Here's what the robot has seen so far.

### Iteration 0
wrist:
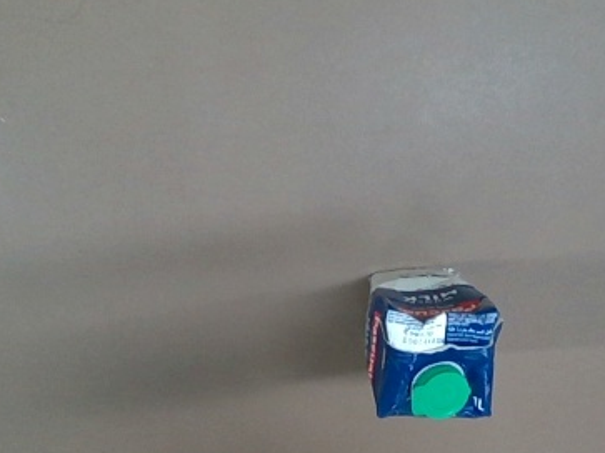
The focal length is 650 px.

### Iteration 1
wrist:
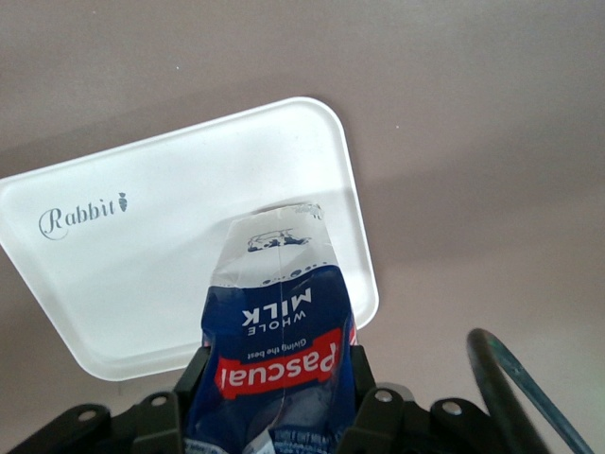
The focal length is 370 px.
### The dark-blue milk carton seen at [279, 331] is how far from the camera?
Depth: 156 mm.

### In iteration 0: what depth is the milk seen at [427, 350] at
Roughly 349 mm from the viewpoint.

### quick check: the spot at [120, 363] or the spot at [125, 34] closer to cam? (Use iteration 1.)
The spot at [125, 34].

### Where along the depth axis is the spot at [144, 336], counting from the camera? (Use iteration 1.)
I'd estimate 351 mm.

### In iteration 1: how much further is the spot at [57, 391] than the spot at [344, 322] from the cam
Approximately 220 mm.

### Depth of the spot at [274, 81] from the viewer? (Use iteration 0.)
Its depth is about 544 mm.

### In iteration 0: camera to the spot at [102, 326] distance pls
Close to 584 mm.

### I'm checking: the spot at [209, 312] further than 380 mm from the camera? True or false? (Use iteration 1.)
False.

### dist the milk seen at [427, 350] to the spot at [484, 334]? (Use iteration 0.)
Roughly 33 mm.

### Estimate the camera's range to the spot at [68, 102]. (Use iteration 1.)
Approximately 279 mm.

